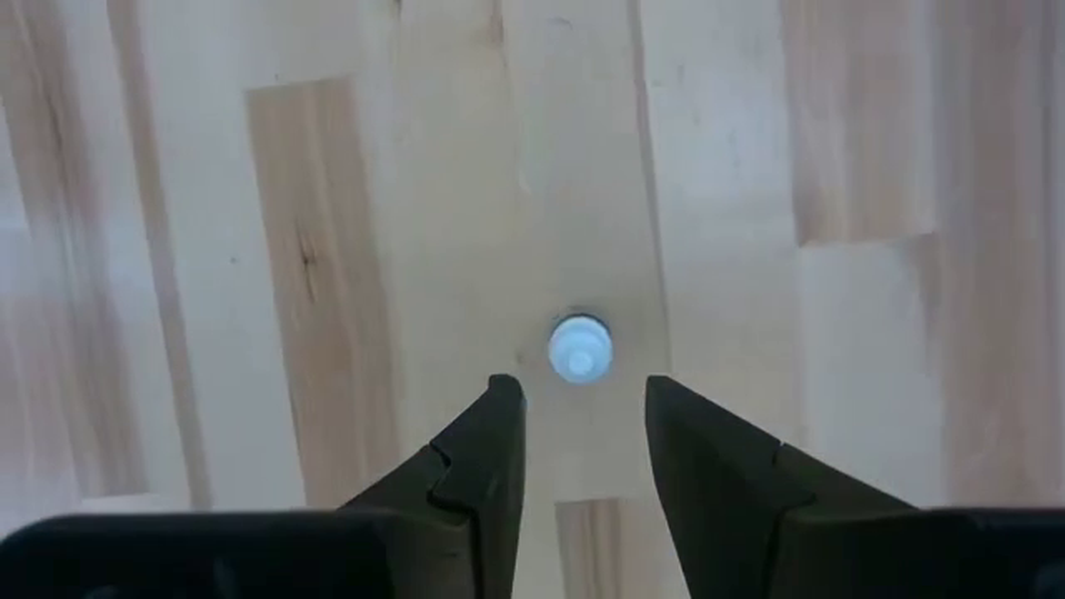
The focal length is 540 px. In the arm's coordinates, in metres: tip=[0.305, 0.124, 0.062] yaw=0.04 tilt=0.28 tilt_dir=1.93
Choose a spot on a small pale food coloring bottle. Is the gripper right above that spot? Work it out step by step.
Small pale food coloring bottle: at (581, 351)
Where the gripper would land: (585, 358)
Offset right in the image ≈ -0.001 m
Offset up in the image ≈ 0.002 m
Image right, in the arm's axes = (cos(yaw), sin(yaw)) = (cos(0.04), sin(0.04)) = (0.999, 0.040)
Image up, in the arm's axes = (-sin(yaw), cos(yaw)) = (-0.040, 0.999)
Move = offset right * image right + offset up * image up = -0.001 * (0.999, 0.040) + 0.002 * (-0.040, 0.999) = (-0.001, 0.002) m
New position = tip + move = (0.305, 0.124) + (-0.001, 0.002) = (0.304, 0.126) m
Length of the move = sqrt((-0.001)^2 + 0.002^2) = 0.002 m
Lined up (within 0.02 m)? 0.002 < 0.02, so yes
